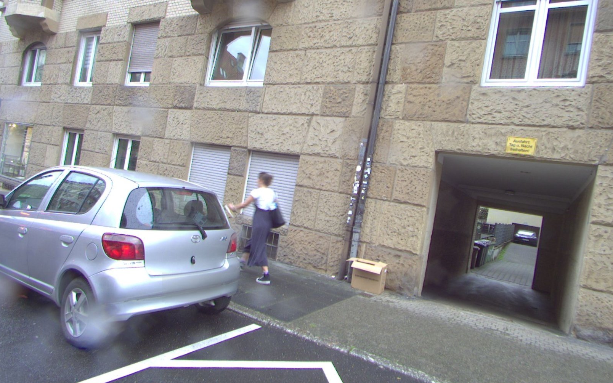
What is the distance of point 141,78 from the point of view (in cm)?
1105

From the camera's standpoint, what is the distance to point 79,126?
12225mm

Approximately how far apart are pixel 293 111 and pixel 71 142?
946 cm

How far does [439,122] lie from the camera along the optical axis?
6170mm

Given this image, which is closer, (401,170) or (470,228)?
(401,170)

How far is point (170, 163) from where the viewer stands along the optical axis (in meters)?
9.68

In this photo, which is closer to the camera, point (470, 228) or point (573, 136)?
point (573, 136)

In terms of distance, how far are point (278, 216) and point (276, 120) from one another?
8.74 ft

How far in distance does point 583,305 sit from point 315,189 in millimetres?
4546

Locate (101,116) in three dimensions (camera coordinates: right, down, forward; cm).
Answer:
(-614, -219, 1159)

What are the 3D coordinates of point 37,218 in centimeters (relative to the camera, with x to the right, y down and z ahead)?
(-264, 26, 379)

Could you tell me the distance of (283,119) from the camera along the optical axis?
7.86 m

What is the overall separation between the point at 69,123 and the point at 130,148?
10.6 ft

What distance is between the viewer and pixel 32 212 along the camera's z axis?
440 cm

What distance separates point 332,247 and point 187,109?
523cm

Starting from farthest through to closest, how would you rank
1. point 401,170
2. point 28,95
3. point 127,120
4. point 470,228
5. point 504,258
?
point 504,258, point 28,95, point 470,228, point 127,120, point 401,170

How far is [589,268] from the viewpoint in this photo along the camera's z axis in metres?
4.89

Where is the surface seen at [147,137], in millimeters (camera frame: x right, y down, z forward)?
(-4274, -1400, 10329)

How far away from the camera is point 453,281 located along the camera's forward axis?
37.0 feet

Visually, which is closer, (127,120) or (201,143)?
(201,143)

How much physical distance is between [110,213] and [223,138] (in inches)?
221

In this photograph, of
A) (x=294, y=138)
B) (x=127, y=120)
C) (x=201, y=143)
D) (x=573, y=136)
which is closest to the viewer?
(x=573, y=136)

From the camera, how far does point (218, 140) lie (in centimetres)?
882
